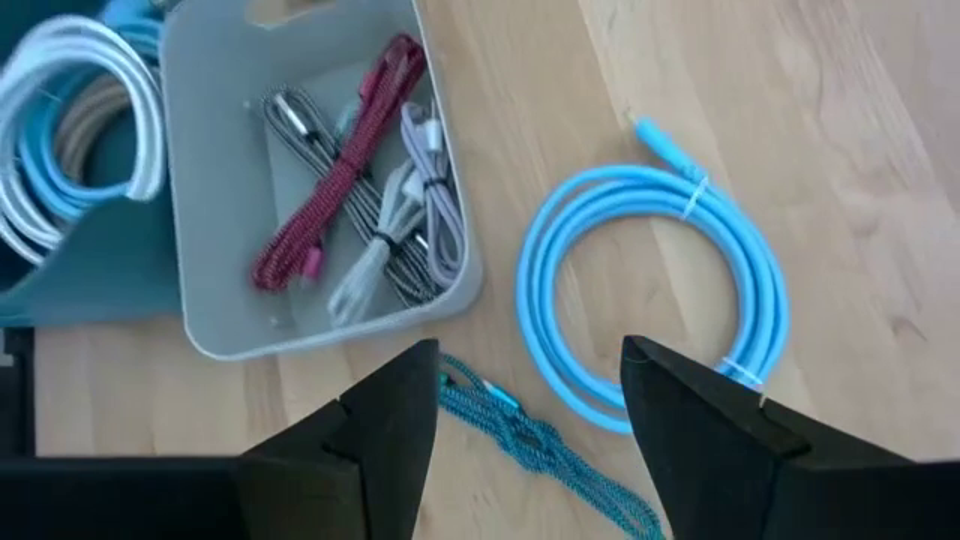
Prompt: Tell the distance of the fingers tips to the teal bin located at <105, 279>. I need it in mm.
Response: 247mm

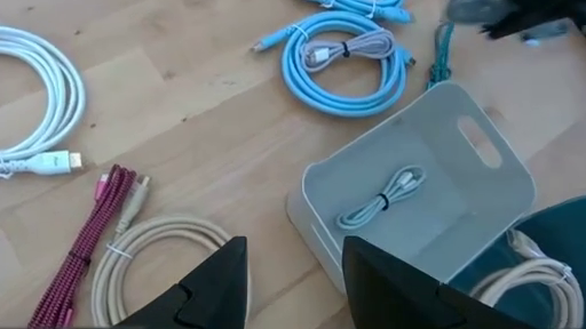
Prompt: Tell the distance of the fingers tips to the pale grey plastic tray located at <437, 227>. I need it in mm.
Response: 333mm

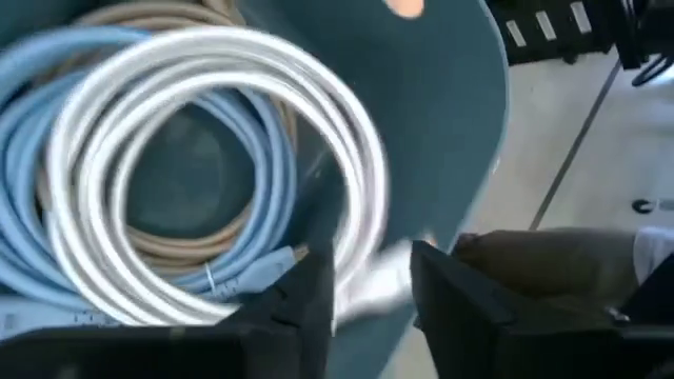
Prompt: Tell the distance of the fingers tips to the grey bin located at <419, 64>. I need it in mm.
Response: 127mm

